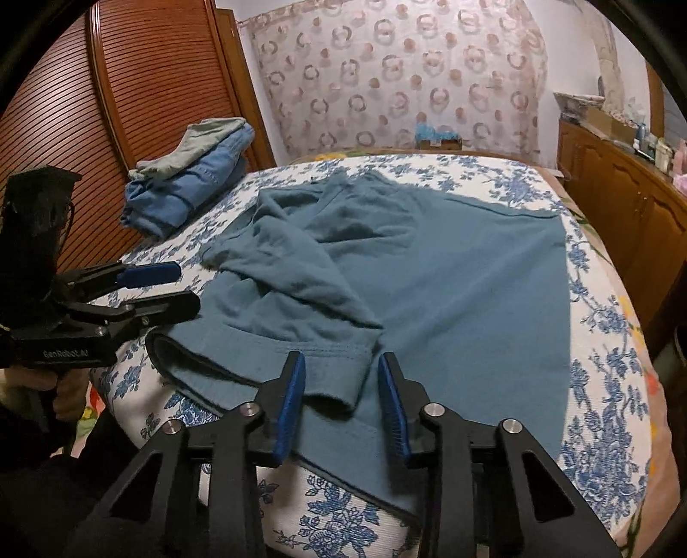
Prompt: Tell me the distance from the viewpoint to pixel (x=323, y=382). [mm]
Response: 127

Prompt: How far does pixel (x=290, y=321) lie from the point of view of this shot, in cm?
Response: 16.8

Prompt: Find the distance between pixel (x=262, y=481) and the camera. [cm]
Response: 11.0

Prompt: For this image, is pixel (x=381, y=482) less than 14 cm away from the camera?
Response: Yep.

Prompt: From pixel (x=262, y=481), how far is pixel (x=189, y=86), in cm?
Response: 134.2

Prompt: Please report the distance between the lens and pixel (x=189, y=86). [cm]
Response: 78.2

